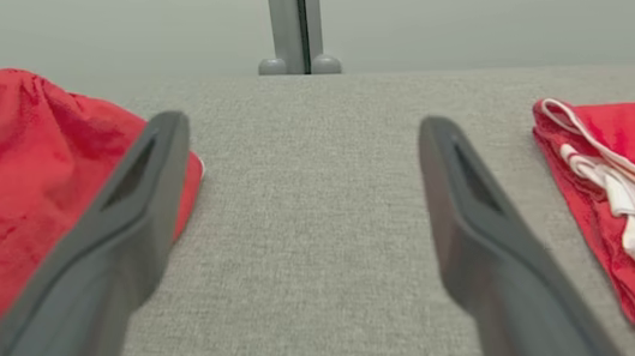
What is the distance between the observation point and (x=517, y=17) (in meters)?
0.69

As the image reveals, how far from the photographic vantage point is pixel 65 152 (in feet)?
0.83

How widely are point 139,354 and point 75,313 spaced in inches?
7.75

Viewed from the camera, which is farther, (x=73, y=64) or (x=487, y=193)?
(x=73, y=64)

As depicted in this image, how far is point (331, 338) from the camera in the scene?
0.25 metres

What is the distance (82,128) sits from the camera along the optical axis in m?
0.27

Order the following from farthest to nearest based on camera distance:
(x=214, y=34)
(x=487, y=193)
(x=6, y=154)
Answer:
1. (x=214, y=34)
2. (x=6, y=154)
3. (x=487, y=193)

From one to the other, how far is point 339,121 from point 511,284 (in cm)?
32.0

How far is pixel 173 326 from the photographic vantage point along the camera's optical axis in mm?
263

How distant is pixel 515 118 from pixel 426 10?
0.36m

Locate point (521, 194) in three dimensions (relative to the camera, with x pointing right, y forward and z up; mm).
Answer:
(108, 315, -8)

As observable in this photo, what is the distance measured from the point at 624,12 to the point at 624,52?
5.3cm

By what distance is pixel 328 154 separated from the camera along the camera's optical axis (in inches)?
14.07

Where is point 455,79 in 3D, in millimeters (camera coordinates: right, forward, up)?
(104, 440, 76)

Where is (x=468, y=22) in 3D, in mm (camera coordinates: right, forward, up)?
(185, 704, 193)

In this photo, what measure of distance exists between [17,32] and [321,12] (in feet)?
1.37

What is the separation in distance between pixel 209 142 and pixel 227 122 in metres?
0.03

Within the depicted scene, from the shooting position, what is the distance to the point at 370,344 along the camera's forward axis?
24.9 cm

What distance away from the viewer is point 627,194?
0.27 m

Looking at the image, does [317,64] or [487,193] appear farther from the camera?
[317,64]

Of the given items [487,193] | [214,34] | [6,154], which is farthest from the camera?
[214,34]

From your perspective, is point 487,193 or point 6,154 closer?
point 487,193

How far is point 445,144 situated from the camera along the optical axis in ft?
0.32
